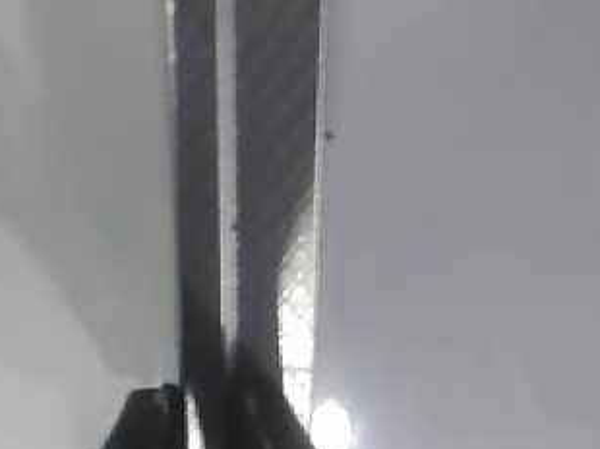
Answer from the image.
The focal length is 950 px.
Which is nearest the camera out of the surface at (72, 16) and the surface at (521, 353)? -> surface at (72, 16)
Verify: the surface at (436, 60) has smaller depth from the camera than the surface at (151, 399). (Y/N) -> N
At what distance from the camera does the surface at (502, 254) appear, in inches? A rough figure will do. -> 6
